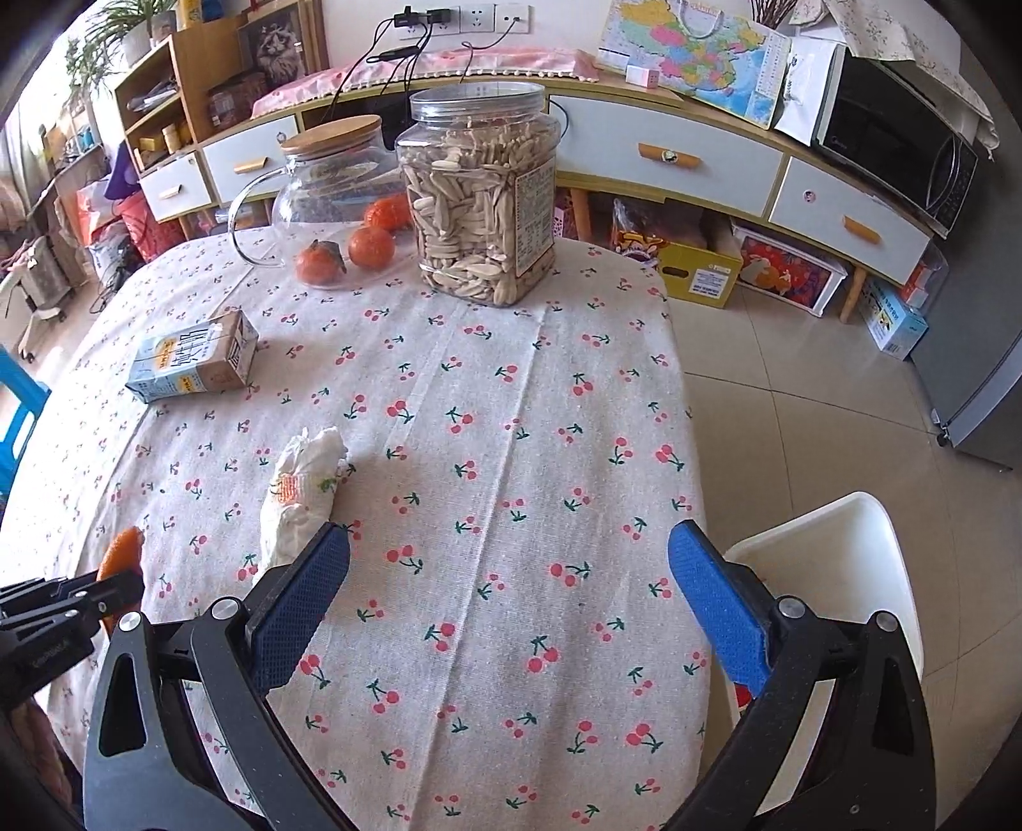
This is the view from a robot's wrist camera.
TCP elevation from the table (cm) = 6.0
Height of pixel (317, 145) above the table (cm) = 12.3
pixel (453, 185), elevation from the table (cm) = 9.0
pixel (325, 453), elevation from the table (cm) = 2.3
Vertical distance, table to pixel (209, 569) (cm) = 0.0
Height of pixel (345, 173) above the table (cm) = 9.3
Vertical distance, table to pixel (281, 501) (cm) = 2.5
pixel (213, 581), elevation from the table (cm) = 0.0
